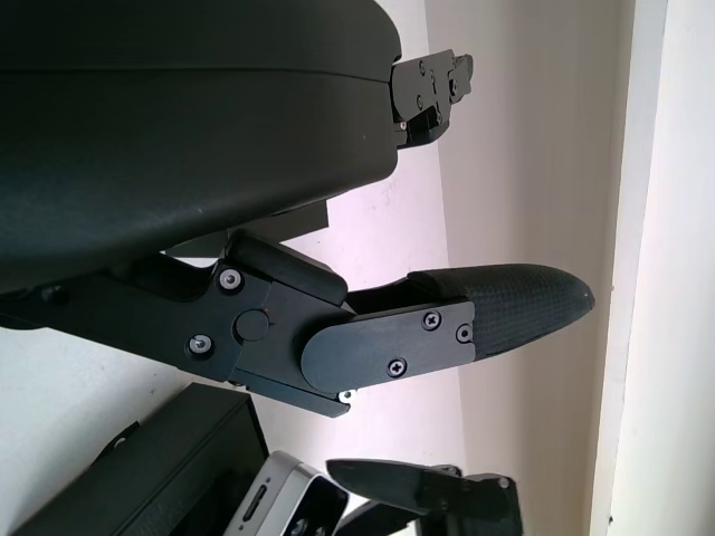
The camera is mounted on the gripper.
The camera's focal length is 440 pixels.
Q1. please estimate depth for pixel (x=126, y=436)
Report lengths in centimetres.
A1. 14

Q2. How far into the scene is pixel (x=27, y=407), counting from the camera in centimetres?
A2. 12

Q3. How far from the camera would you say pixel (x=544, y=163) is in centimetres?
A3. 36

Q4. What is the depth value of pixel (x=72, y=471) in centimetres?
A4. 13

